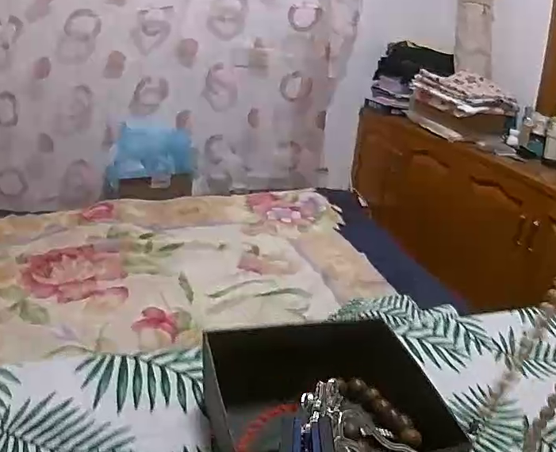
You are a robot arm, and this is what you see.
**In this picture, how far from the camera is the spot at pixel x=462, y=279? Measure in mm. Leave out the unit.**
1727

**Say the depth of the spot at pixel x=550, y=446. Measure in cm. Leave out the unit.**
29.6

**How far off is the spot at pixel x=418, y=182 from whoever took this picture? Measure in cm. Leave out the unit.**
196.3

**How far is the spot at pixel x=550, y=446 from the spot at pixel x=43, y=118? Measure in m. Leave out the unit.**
2.037

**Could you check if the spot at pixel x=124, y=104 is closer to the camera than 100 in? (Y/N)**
Y.

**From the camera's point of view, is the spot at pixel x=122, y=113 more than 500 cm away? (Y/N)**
N.

